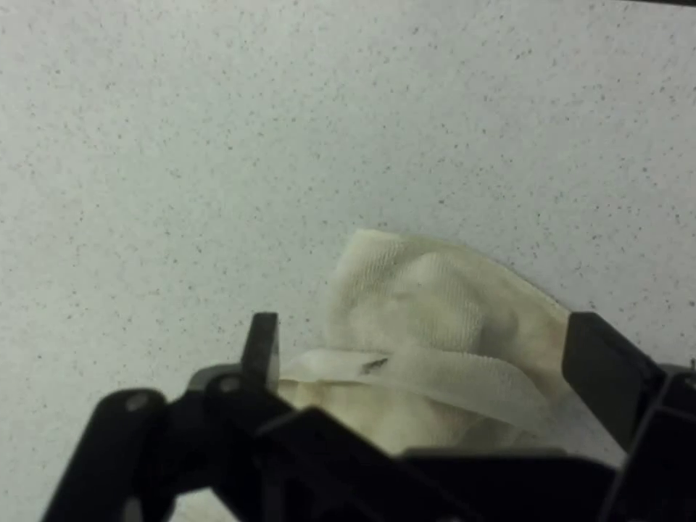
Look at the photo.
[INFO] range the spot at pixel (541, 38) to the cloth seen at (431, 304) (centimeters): 15
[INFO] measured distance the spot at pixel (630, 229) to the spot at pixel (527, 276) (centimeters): 6
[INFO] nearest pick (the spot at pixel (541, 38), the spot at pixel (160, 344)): spot at pixel (541, 38)
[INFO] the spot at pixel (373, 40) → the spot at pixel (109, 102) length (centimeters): 16
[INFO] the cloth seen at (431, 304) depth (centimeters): 31
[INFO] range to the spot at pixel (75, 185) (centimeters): 31
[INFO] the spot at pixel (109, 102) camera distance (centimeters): 30
